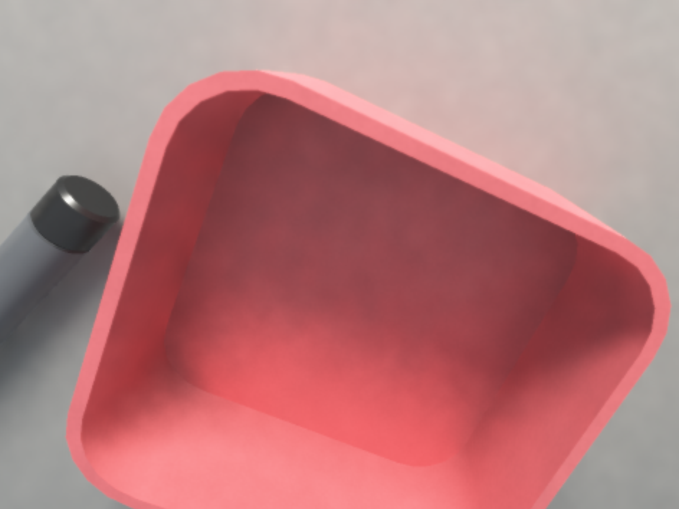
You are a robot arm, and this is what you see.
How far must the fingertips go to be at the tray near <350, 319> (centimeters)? 5.5 centimeters in a straight line.
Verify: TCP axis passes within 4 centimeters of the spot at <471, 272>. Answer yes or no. no
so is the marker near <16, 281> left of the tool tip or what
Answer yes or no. yes
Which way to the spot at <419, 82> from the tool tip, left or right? My answer: right.
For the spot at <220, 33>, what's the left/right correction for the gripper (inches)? Around 1.3 inches left.
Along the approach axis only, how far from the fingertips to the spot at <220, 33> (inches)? 0.4 inches or so.
